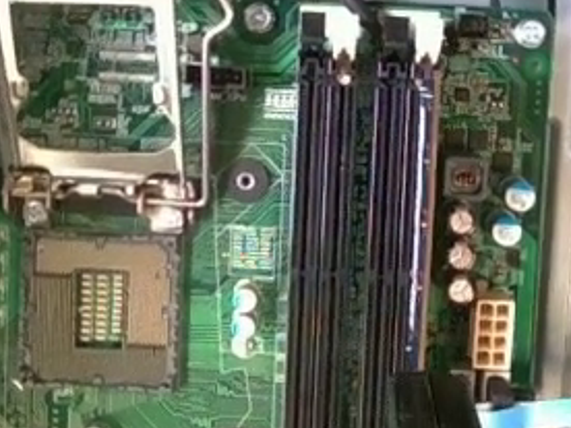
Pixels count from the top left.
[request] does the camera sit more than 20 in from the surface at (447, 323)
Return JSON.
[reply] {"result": false}
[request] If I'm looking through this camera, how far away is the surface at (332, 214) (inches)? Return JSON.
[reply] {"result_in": 8.5}
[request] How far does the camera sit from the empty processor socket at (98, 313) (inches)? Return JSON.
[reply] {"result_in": 9.1}
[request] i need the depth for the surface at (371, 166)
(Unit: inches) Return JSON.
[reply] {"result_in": 8.4}
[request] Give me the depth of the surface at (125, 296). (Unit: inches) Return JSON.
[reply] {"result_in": 9.0}
